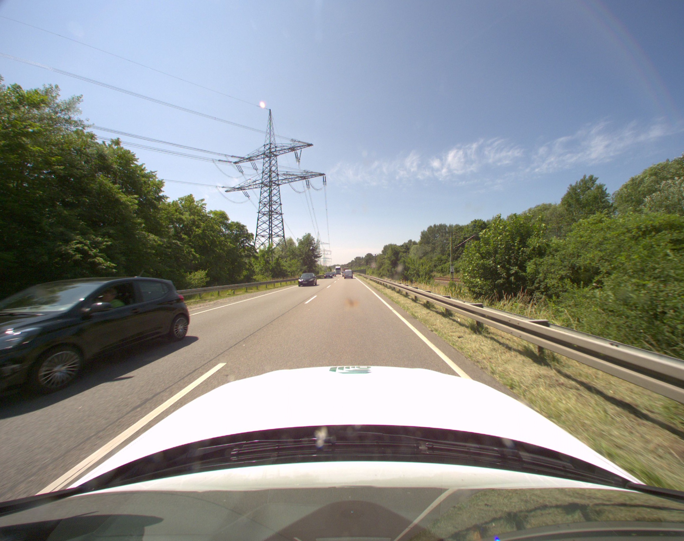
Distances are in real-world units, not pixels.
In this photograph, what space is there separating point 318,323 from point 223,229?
28535mm

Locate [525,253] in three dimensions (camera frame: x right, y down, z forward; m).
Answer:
(7.26, -0.63, 10.40)

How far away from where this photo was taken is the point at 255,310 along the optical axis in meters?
10.1

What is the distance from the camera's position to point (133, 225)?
52.0 feet

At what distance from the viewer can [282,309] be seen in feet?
33.8

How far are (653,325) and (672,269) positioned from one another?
1.01 metres

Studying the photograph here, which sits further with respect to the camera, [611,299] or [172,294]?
[172,294]

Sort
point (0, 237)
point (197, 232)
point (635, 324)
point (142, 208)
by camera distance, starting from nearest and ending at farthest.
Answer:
1. point (635, 324)
2. point (0, 237)
3. point (142, 208)
4. point (197, 232)

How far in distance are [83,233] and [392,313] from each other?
15.8 meters

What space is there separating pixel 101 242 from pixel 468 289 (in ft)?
61.8

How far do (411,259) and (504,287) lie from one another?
26273 millimetres

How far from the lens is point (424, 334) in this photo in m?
5.92

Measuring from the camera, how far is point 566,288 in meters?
8.26

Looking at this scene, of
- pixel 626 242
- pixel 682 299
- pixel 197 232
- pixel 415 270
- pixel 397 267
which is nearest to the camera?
pixel 682 299

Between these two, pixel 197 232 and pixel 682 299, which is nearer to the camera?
pixel 682 299

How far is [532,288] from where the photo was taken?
11.4 m

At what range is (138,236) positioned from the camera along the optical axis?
14662mm

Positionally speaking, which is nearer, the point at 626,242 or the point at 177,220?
the point at 626,242

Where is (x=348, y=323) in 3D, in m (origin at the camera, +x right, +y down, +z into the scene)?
(0.05, 1.54, 7.29)

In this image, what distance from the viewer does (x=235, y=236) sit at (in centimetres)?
3341

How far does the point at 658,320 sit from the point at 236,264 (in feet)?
121

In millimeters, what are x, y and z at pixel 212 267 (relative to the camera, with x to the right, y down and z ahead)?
(-13518, -90, 25815)

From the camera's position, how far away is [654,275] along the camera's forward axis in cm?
505
